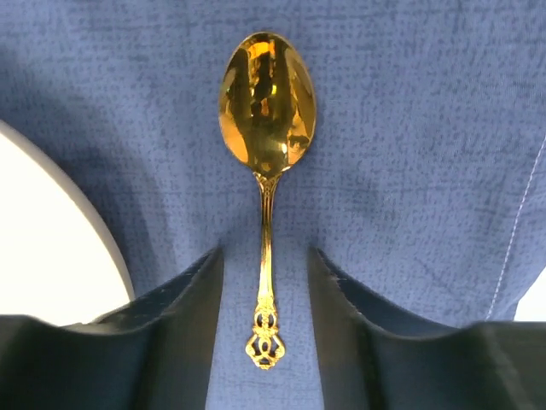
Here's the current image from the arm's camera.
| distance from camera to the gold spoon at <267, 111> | 116 mm |
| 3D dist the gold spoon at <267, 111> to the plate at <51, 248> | 118 mm |
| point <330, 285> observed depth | 100 mm |
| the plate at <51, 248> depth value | 152 mm |
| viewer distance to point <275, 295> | 161 mm |
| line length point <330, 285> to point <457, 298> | 93 mm |
